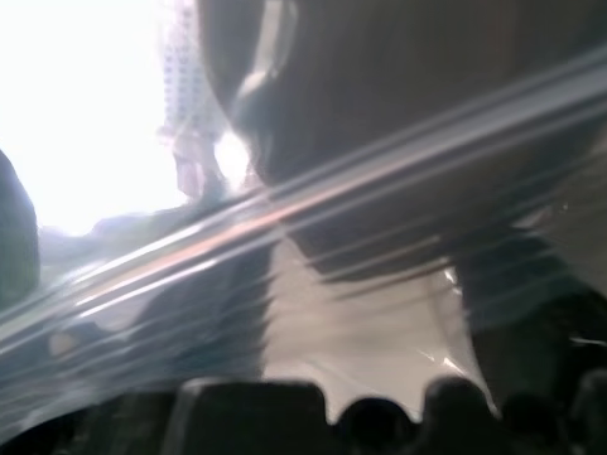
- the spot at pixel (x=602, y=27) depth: 0.103 meters.
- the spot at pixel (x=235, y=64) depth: 0.113 meters.
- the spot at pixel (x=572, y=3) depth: 0.101 meters.
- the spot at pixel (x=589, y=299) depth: 0.072 meters.
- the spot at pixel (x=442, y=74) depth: 0.116 meters.
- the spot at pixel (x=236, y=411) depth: 0.053 meters.
